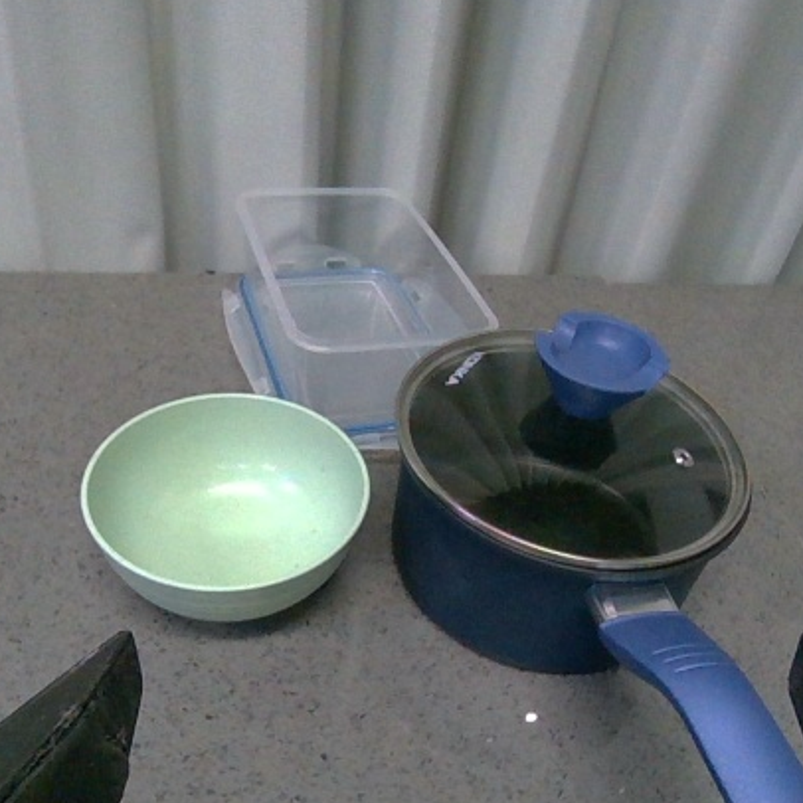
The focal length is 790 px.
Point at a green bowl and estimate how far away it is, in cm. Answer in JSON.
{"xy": [224, 503], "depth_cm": 42.5}
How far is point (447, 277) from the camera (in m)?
0.552
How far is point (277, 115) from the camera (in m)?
0.568
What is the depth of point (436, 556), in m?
0.366
